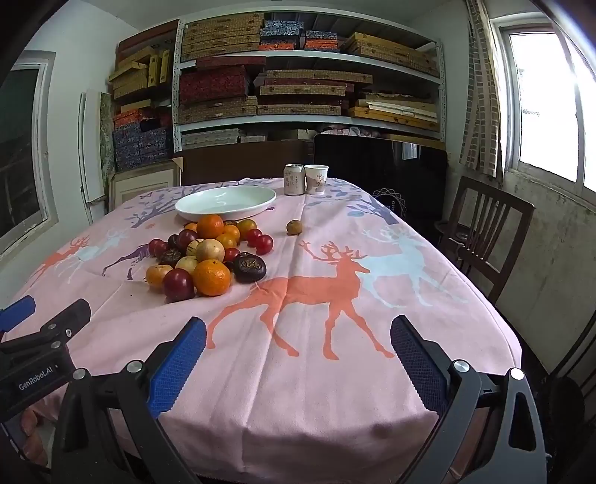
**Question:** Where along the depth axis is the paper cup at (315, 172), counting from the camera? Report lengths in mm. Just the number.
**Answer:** 624

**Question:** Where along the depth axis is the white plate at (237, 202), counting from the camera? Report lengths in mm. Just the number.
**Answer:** 592

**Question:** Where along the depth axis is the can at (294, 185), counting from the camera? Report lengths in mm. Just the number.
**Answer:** 649

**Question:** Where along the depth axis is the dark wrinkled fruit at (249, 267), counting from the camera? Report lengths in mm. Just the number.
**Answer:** 287

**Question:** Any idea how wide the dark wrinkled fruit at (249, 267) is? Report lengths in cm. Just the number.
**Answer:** 4.2

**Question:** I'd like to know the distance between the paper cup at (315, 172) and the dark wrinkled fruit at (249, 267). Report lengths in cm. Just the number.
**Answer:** 43.4

